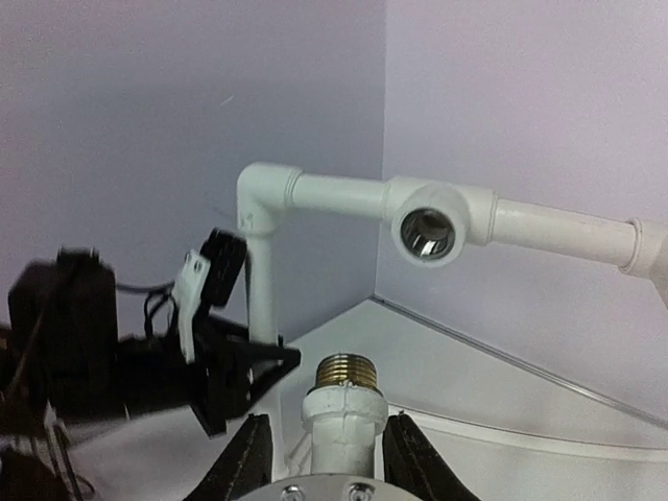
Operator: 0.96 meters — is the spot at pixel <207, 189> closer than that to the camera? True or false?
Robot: true
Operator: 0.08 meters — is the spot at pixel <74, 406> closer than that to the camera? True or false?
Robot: false
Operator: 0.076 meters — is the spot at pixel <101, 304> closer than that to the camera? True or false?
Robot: false
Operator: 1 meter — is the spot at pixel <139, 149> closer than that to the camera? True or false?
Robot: true
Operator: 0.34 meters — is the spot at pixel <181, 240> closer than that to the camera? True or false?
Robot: false
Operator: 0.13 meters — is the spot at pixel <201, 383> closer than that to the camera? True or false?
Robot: false
